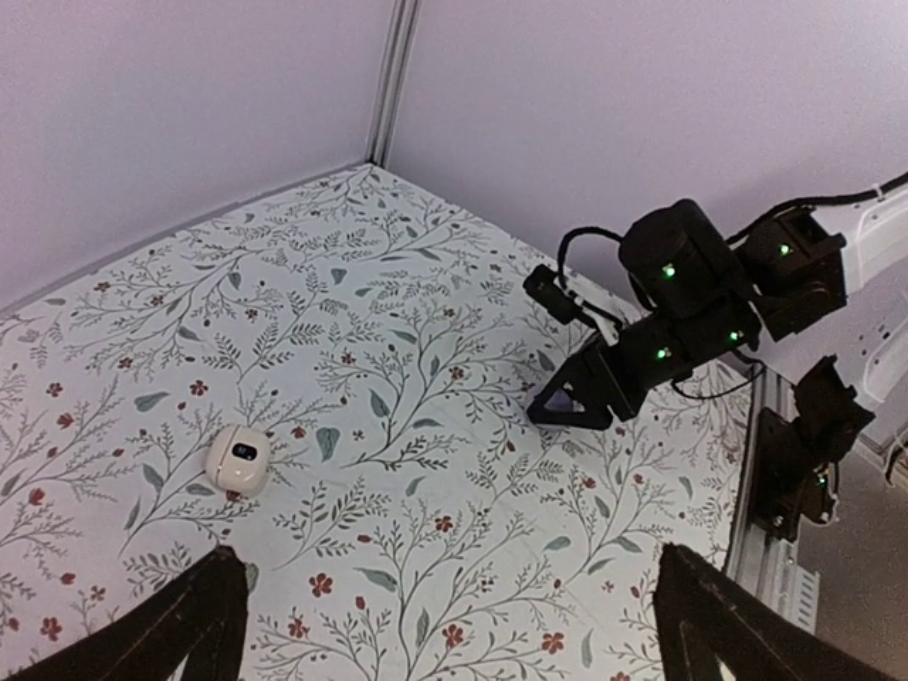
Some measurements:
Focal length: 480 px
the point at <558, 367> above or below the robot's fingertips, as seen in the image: above
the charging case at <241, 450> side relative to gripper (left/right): left
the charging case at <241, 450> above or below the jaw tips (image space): above
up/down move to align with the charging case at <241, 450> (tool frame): 13.0 centimetres down
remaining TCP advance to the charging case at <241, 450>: 19.5 centimetres
